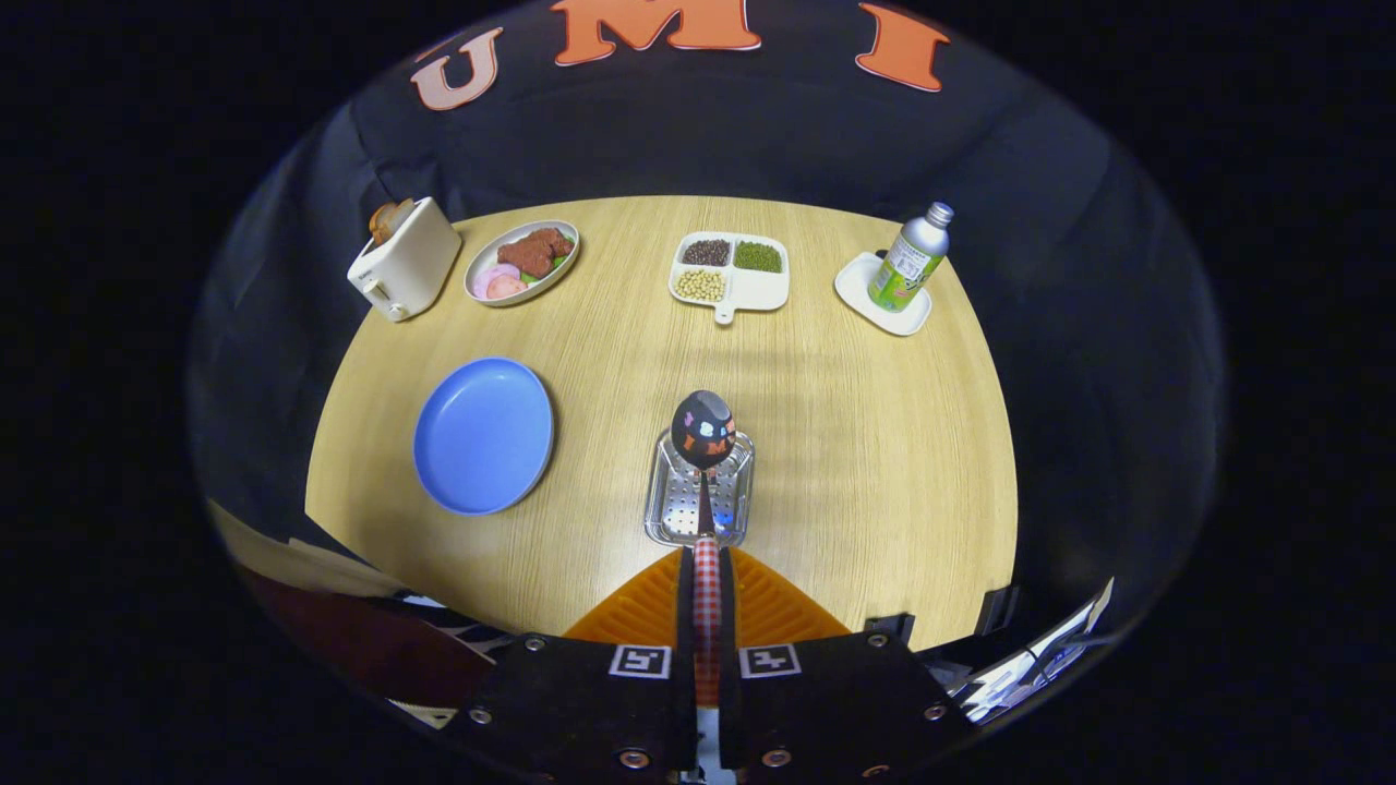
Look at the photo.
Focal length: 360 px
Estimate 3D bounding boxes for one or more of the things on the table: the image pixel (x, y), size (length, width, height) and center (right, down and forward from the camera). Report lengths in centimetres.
blue plate: [483, 439]; [21.3, 20.5, 1.7]; [-26.4, 5.4, 36.4] cm

